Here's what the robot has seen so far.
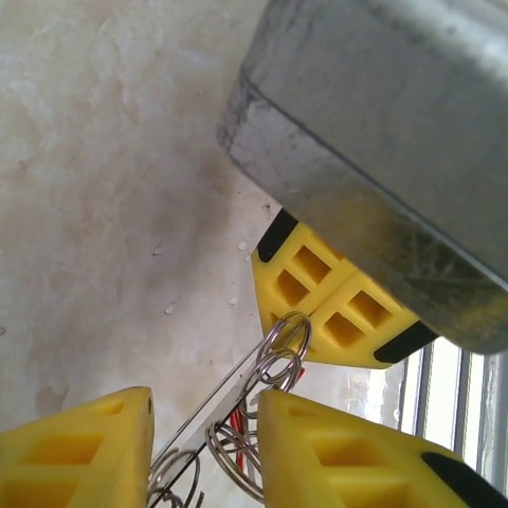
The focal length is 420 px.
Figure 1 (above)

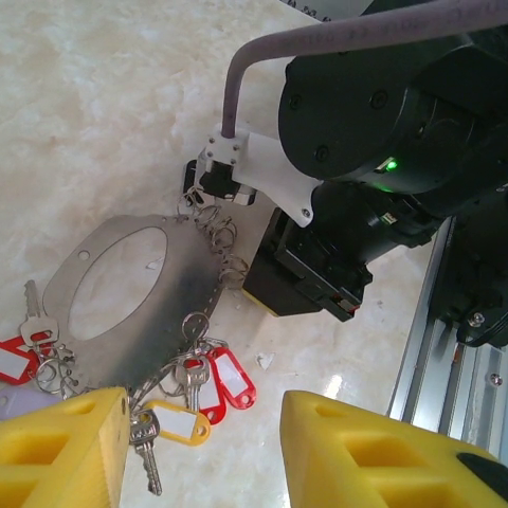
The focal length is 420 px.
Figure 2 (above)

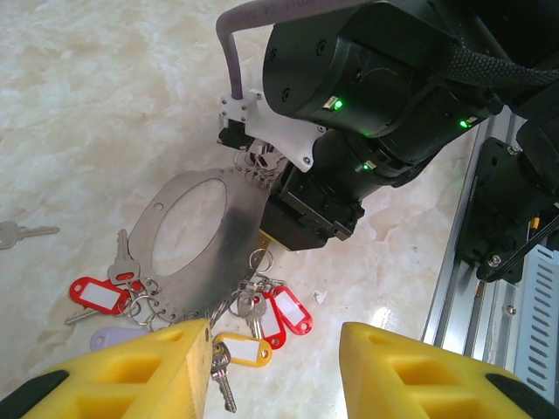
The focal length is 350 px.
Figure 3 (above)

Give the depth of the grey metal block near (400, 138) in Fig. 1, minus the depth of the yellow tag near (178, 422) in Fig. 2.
-250 millimeters
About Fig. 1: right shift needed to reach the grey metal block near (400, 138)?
Yes
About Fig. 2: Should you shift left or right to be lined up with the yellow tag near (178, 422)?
Left
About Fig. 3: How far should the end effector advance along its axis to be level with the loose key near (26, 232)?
189 millimeters
